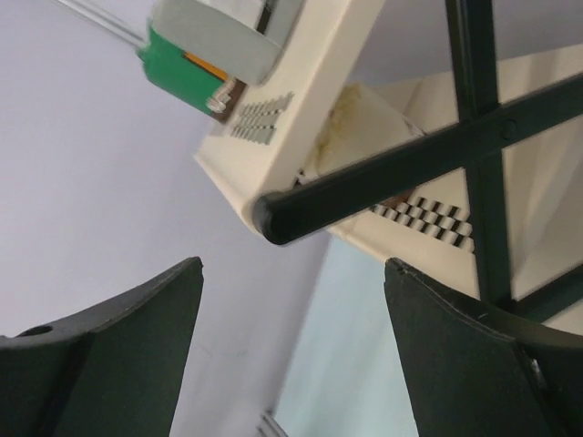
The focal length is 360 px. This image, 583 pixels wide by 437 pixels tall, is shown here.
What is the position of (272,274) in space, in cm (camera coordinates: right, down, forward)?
(-6.0, 14.1, 93.9)

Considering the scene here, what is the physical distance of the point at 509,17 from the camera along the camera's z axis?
490mm

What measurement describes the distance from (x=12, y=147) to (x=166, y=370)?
2.668 feet

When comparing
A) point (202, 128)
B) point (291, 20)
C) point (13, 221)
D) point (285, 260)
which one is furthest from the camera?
point (285, 260)

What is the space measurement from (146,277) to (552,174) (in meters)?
0.772

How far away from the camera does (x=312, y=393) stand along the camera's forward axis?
78.6 centimetres

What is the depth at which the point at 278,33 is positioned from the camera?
321 mm

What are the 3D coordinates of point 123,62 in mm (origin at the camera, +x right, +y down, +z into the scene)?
(-386, -356, 790)

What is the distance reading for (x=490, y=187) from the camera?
235 mm

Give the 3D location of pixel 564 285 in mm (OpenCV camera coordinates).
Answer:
(208, 50, 273)

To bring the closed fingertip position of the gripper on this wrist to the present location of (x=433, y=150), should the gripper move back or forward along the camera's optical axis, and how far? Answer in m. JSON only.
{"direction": "forward", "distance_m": 0.055}

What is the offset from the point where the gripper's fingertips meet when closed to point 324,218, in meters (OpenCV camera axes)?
(0.017, -0.018, 0.040)

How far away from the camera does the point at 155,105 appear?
82.0 cm

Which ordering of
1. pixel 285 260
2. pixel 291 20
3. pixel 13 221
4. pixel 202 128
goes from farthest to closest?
pixel 285 260 → pixel 202 128 → pixel 13 221 → pixel 291 20

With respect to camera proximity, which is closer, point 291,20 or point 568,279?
point 568,279

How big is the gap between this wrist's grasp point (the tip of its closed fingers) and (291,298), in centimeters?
83.3

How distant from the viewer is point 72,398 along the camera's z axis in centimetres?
6.4

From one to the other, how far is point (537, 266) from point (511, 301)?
236 millimetres

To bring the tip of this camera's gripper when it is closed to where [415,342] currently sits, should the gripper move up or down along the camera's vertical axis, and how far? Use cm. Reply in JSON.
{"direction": "down", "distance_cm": 2.1}

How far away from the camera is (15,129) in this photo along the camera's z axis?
0.701 meters

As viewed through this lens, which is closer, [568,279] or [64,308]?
[568,279]

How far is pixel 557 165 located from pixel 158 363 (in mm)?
306

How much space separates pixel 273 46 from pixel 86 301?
68.5 cm

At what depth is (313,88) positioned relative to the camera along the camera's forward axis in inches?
8.11

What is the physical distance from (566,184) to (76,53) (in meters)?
0.891

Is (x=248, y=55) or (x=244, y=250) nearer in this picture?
(x=248, y=55)

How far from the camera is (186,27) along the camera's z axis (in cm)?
30.9
